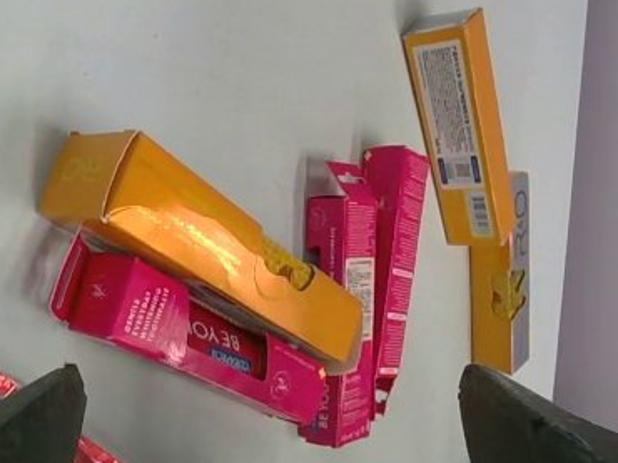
Order pixel [416, 122] and pixel [39, 283] by distance to the camera: which is closest?
(1) pixel [39, 283]
(2) pixel [416, 122]
-> 1
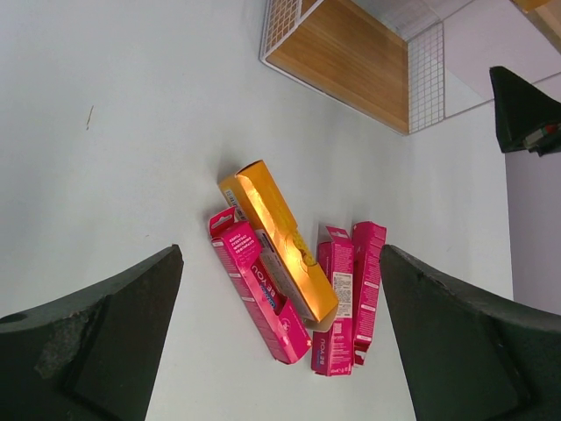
Order pixel [327, 397] and pixel [211, 271] by distance to the camera: which is closest?
(1) pixel [211, 271]
(2) pixel [327, 397]
-> 1
